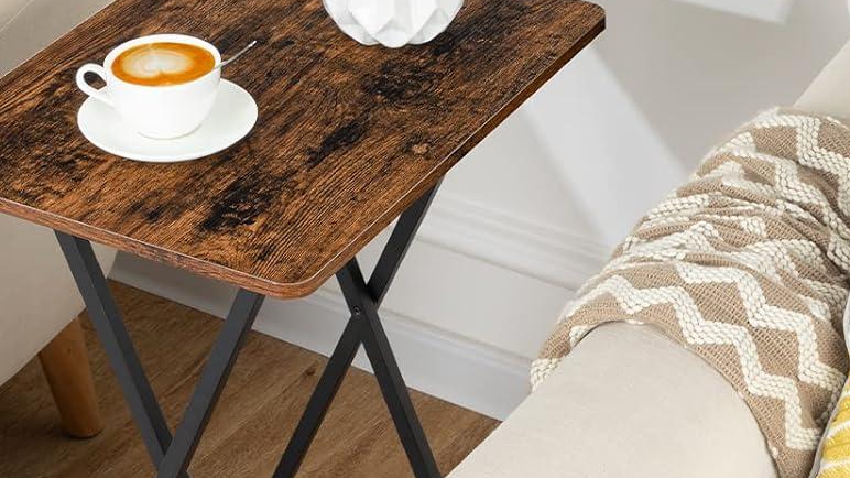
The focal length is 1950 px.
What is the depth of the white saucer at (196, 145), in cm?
162.2
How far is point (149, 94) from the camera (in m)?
1.60
